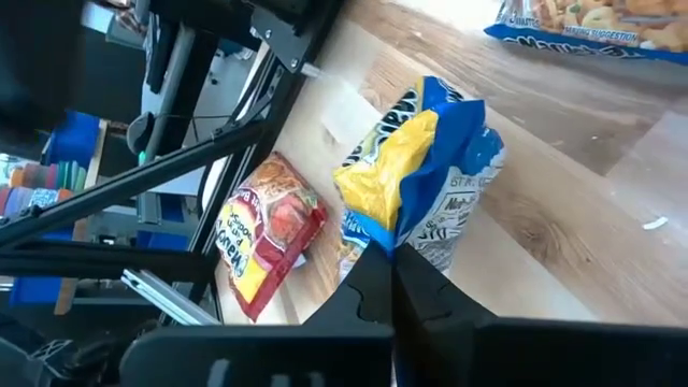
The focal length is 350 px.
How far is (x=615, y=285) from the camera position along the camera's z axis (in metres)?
0.13

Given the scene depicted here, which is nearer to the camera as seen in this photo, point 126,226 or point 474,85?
point 474,85

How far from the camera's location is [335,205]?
0.921 feet

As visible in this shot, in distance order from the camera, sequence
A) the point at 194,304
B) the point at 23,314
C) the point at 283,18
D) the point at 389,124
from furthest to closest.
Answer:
the point at 23,314 → the point at 194,304 → the point at 283,18 → the point at 389,124

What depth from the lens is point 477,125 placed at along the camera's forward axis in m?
0.11

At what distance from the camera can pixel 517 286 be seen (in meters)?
0.16

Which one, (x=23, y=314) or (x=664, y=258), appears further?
(x=23, y=314)

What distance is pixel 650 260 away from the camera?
4.82 inches

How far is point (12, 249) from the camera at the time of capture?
0.34 meters

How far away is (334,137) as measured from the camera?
11.82 inches

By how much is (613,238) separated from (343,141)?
198mm

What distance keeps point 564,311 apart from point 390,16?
0.763 ft

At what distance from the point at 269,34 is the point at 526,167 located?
325mm

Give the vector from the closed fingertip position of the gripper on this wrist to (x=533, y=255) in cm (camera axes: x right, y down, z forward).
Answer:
(7.2, 0.8, 4.5)

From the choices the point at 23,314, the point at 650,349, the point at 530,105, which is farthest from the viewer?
the point at 23,314

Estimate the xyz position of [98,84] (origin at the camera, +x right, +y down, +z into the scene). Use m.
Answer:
(-1.980, -0.879, 2.735)

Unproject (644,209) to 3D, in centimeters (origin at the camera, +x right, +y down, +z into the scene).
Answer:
(10.9, 0.5, 12.6)

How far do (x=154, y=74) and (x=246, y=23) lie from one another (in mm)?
252

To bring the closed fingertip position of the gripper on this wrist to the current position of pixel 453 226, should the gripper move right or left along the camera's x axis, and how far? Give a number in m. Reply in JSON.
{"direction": "right", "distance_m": 0.024}

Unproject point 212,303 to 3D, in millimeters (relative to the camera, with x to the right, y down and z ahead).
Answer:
(-178, 142, 454)

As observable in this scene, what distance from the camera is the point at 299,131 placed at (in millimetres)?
355

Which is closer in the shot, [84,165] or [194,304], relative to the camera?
[194,304]

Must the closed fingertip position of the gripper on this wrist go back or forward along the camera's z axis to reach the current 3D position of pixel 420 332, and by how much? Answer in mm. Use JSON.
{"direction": "back", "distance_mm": 45}

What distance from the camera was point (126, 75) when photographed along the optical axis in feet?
9.20

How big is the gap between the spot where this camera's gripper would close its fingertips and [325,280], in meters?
0.17

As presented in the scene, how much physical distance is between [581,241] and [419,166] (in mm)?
89
